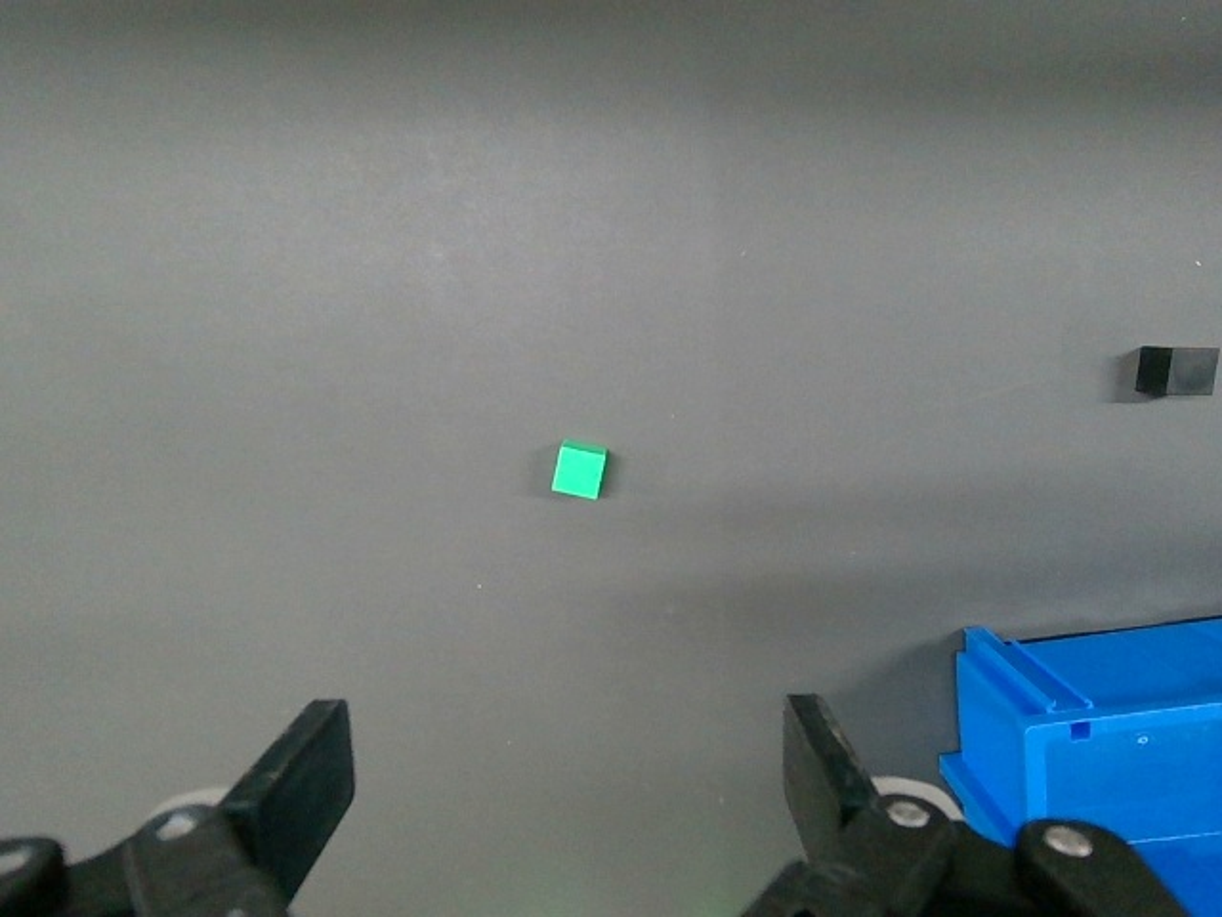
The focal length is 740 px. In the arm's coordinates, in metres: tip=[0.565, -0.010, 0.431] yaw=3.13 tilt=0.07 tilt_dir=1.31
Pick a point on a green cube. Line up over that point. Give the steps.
Green cube: at (579, 470)
Spot straight below the gripper: (613, 459)
Gap right in the image ≈ -0.027 m
Gap up in the image ≈ -0.007 m
Image right, in the arm's axes = (cos(yaw), sin(yaw)) = (cos(3.13), sin(3.13)) = (-1.000, 0.012)
Image up, in the arm's axes = (-sin(yaw), cos(yaw)) = (-0.012, -1.000)
Move = gap right × image right + gap up × image up = -0.027 × (-1.000, 0.012) + (-0.007) × (-0.012, -1.000) = (0.027, 0.007) m
Target = tip + move = (0.565, -0.010) + (0.027, 0.007) = (0.592, -0.003) m
Distance to move = √(0.027² + 0.007²) = 0.028 m
Lined up already (within 0.02 m)? 0.028 ≥ 0.02, so no
